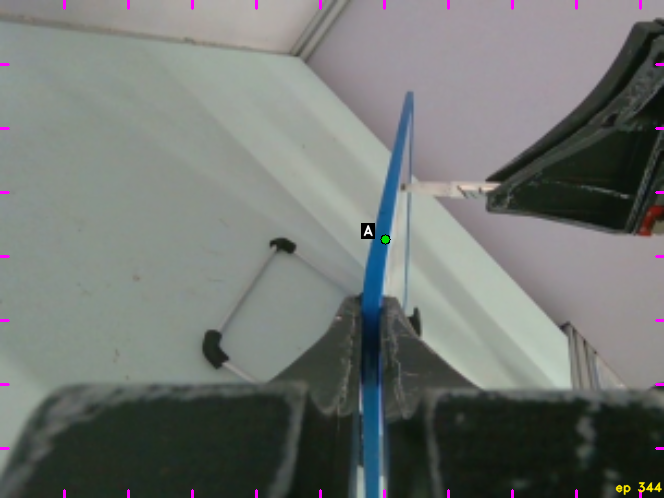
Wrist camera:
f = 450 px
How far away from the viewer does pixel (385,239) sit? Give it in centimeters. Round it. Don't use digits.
fifteen centimetres

